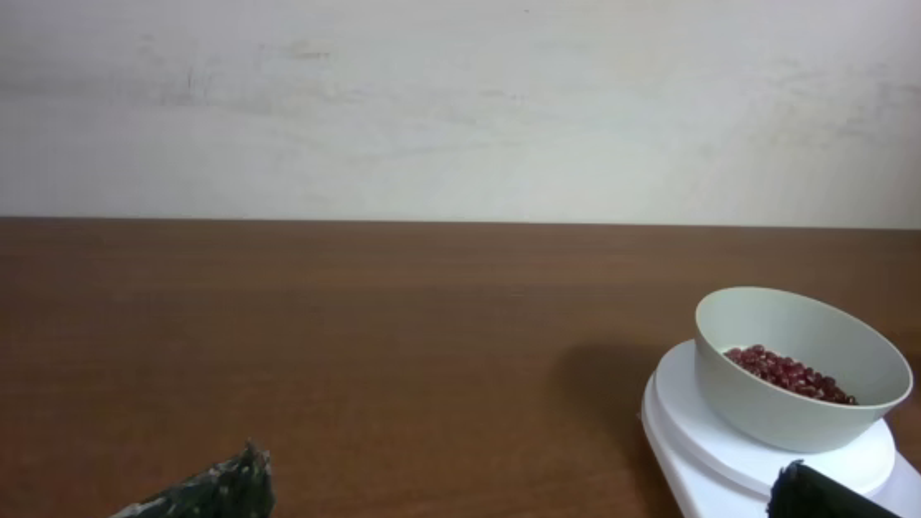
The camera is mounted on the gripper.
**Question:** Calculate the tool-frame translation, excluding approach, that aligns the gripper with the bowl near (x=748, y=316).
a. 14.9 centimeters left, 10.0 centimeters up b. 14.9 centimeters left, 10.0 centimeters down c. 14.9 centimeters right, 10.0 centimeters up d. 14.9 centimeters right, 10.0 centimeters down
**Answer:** d.

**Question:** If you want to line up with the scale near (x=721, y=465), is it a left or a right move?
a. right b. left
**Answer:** a.

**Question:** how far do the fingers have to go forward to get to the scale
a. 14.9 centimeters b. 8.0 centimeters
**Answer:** a.

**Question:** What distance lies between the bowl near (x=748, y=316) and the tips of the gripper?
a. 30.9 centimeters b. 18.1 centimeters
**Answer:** a.

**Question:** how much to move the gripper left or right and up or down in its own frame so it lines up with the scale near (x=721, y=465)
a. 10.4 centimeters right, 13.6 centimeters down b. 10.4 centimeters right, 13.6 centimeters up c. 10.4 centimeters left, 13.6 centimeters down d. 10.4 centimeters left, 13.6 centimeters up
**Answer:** a.

